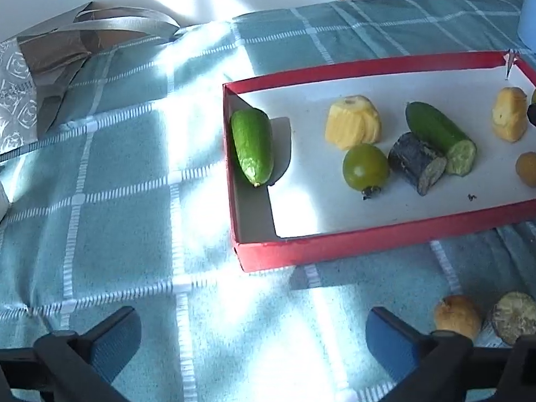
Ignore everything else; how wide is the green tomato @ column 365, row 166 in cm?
About 3.5cm.

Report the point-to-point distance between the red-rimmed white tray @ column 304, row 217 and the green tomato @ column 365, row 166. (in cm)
Roughly 5.8cm.

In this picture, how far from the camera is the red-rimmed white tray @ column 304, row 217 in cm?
About 29.4cm from the camera.

